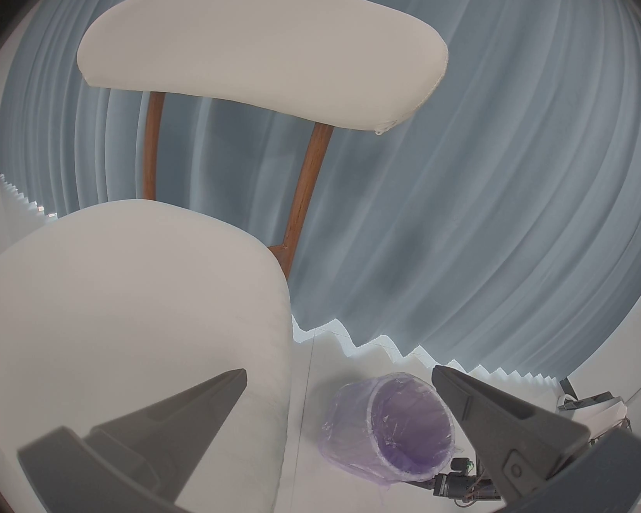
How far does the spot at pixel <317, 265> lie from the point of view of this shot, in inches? ~21.7 inches
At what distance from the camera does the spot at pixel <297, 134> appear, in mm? ~380 millimetres
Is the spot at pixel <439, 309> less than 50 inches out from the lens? yes
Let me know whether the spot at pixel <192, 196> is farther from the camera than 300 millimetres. yes
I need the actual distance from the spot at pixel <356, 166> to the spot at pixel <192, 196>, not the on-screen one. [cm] ~39.2 centimetres
